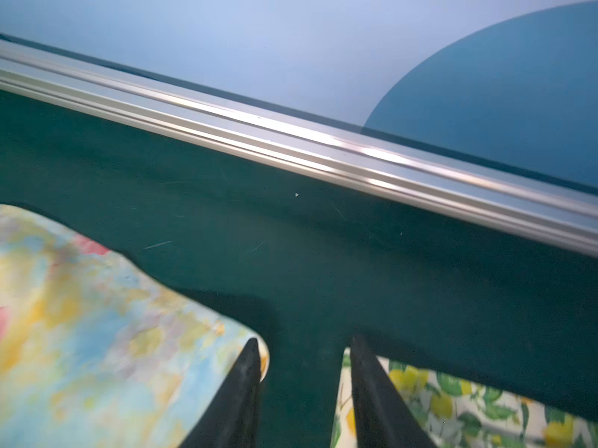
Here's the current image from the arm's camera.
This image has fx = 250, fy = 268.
How far into the scene is point (496, 159), counting from the camera?
Answer:
21.4 cm.
Need to know the nearer one: point (45, 243) or point (133, 412).
Answer:
Point (133, 412).
depth of point (358, 112)
Answer:
21.9 cm.
What's the z-distance of point (484, 386) from the camera?
Answer:
20.8 cm.
In this picture, how far from the camera is point (47, 321)?
Answer:
22.0 cm.
Length of the straight line joining point (484, 386) and point (133, 412)?
Answer:
27.5 cm.
Camera distance of point (320, 87)?
Answer:
20.9 cm.
